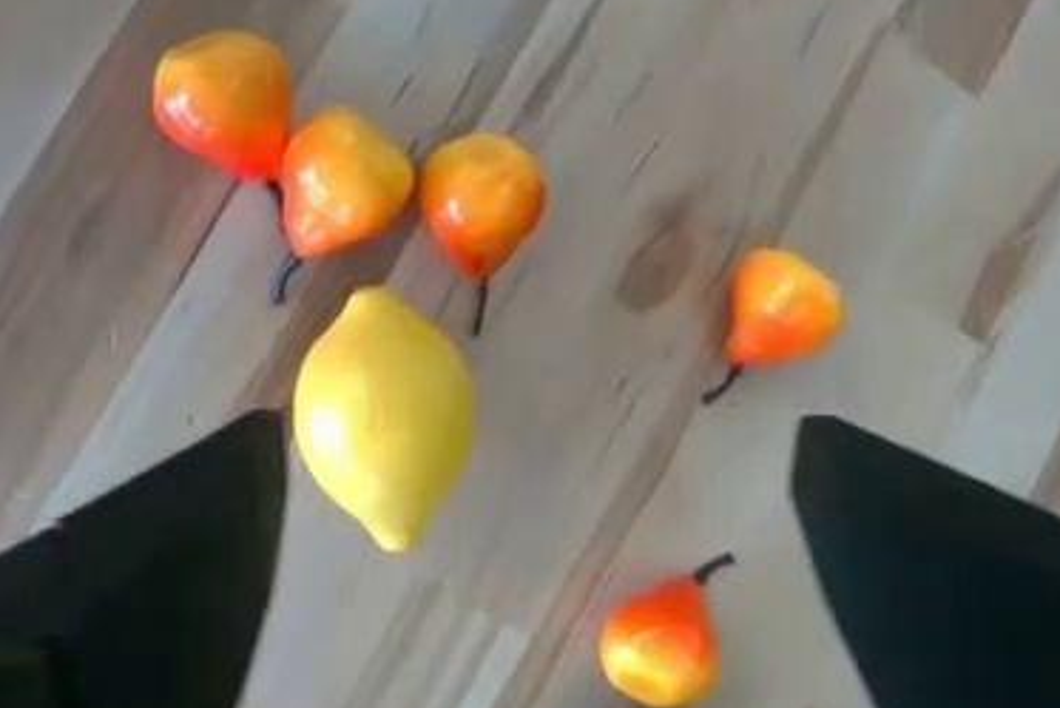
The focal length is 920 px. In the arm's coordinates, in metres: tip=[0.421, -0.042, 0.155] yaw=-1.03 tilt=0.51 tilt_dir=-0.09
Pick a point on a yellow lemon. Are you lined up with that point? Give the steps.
Yellow lemon: at (382, 405)
Going straight down, the gripper lands at: (361, 418)
Offset right in the image: about 0.004 m
Offset up in the image: about 0.003 m
Image right, in the arm's axes = (cos(yaw), sin(yaw)) = (cos(-1.03), sin(-1.03)) = (0.515, -0.857)
Image up, in the arm's axes = (-sin(yaw), cos(yaw)) = (0.857, 0.515)
Move = offset right * image right + offset up * image up = 0.004 * (0.515, -0.857) + 0.003 * (0.857, 0.515) = (0.005, -0.002) m
Target = tip + move = (0.421, -0.042) + (0.005, -0.002) = (0.426, -0.044) m
Distance to move = sqrt(0.005^2 + (-0.002)^2) = 0.005 m
Lined up (within 0.02 m)? 0.005 < 0.02, so yes
